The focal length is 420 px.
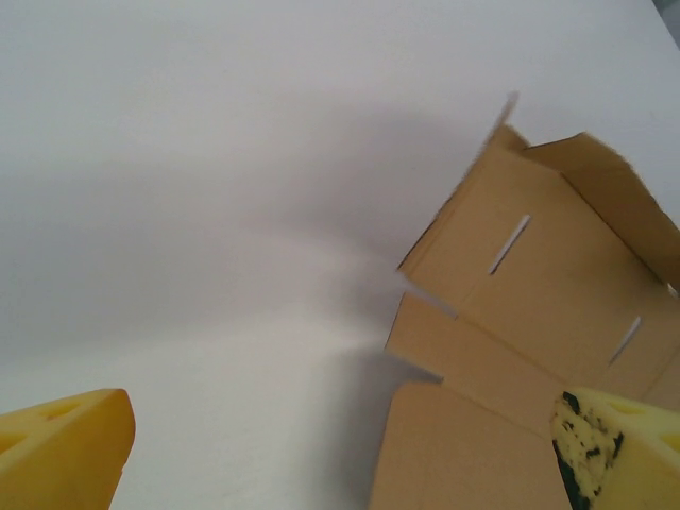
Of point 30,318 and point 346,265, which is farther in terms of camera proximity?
point 346,265

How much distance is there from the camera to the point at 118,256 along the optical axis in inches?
8.71

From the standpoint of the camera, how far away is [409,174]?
12.60 inches

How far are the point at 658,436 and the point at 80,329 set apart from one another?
22.5 centimetres

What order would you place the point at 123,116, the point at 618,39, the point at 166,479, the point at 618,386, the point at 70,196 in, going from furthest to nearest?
the point at 618,39
the point at 618,386
the point at 123,116
the point at 70,196
the point at 166,479

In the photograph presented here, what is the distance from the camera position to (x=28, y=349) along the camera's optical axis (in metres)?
0.193

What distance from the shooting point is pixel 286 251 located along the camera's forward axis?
0.260 meters

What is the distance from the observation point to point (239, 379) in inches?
8.81

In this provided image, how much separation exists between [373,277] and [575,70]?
38.8 centimetres

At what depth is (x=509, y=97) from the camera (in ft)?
1.328

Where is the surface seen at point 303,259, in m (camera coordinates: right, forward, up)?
(-0.021, 0.262, -0.003)

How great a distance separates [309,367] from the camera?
0.790ft

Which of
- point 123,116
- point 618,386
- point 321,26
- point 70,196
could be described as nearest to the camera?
point 70,196

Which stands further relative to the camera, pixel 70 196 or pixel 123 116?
pixel 123 116

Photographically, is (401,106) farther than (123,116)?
Yes

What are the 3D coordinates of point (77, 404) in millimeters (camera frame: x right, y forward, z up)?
(-50, 80, -29)

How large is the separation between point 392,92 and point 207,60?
147 mm

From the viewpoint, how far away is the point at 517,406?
27.5 cm

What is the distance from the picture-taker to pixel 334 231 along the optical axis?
10.93 inches

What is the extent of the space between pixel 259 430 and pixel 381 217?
160 millimetres

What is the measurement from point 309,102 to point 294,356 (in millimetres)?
183

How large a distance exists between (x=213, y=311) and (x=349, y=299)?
8.4 centimetres

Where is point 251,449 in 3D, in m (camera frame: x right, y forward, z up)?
(-0.044, 0.214, -0.101)
